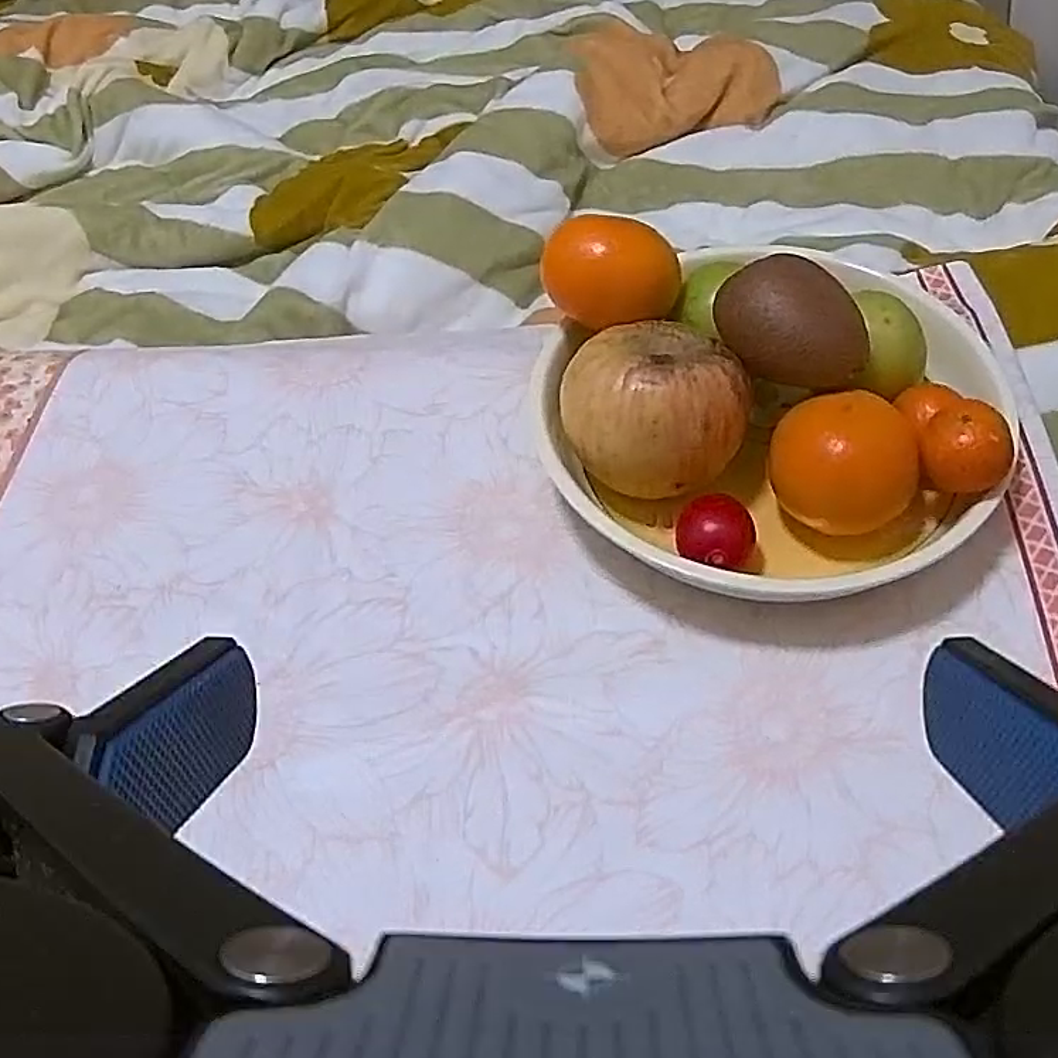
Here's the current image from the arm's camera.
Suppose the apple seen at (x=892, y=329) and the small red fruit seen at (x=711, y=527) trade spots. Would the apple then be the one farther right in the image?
No
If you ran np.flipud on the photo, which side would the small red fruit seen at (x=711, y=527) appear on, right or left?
Right
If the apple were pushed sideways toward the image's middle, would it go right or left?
Left
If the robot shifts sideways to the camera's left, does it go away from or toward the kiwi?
Away from
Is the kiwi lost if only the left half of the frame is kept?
Yes
